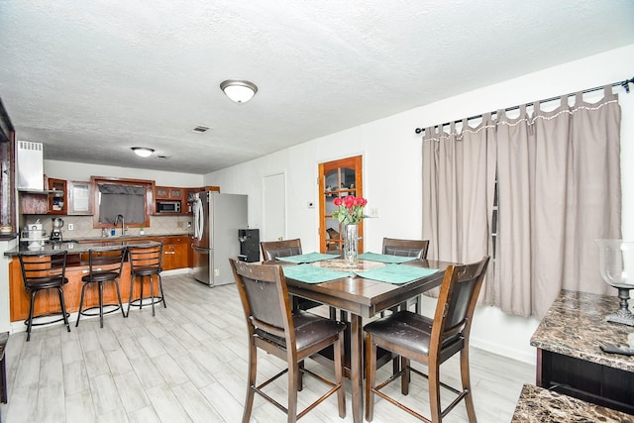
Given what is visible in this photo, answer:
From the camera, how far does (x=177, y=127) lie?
364 cm

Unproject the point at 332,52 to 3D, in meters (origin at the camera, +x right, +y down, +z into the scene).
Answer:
(0.11, -1.15, 2.03)

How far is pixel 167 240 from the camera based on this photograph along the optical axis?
19.9 ft

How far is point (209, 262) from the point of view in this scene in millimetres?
5121

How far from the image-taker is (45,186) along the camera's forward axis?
4.79 meters

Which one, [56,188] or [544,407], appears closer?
[544,407]

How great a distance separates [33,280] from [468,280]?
4.15 meters

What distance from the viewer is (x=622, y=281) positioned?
4.06ft

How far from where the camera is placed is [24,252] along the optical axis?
305 centimetres

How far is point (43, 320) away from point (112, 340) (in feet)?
3.94

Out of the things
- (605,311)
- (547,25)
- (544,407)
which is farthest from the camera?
(547,25)

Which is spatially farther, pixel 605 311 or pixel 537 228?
pixel 537 228

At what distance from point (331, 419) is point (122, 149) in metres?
4.96

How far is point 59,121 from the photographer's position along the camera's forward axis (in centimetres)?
331

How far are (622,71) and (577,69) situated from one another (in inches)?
10.1

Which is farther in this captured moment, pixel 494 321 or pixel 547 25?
pixel 494 321

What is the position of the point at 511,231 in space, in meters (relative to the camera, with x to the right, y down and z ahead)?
(1.66, 0.17, 2.40)

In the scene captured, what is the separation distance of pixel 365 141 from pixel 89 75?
2.80 metres

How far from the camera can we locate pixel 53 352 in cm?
268

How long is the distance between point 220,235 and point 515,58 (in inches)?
189

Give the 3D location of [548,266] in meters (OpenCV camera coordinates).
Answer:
(1.82, 0.44, 2.22)

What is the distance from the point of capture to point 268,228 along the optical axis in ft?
17.2

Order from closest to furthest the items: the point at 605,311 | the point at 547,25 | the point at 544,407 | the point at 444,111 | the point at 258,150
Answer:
the point at 544,407, the point at 605,311, the point at 547,25, the point at 444,111, the point at 258,150
